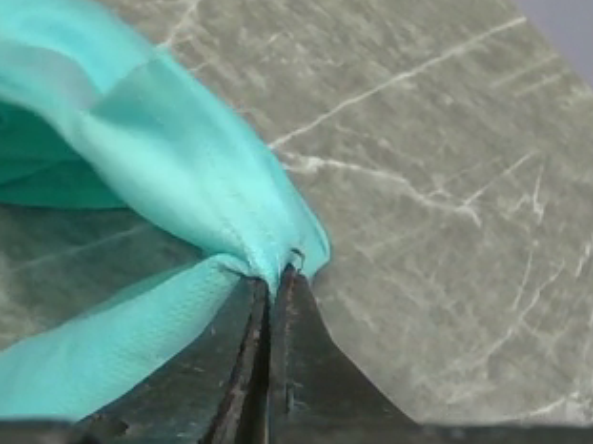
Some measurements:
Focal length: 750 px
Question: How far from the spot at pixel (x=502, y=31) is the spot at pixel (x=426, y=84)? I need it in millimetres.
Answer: Looks like 107 mm.

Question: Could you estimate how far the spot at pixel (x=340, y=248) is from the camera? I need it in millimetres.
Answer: Looks like 563 mm.

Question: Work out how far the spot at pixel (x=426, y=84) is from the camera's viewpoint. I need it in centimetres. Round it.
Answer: I'd say 63 cm.

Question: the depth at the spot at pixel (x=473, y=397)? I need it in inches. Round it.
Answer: Maybe 22 in.

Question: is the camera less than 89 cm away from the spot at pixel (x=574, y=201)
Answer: Yes.

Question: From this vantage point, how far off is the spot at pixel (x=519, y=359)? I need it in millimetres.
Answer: Its depth is about 593 mm.

